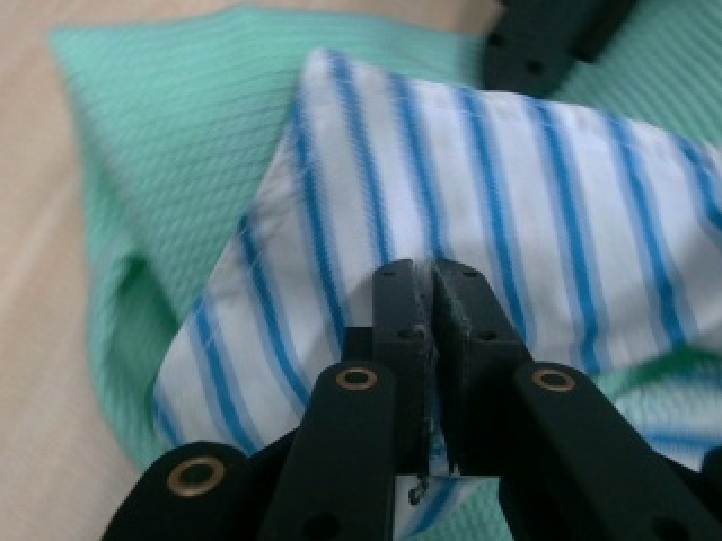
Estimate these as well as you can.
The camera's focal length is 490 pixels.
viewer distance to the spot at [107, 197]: 10.9 cm
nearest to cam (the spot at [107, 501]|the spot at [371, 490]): The spot at [371, 490]
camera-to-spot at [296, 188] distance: 10.0 cm
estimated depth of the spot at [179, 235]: 10.3 cm
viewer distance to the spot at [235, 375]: 9.5 cm
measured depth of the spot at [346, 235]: 9.9 cm
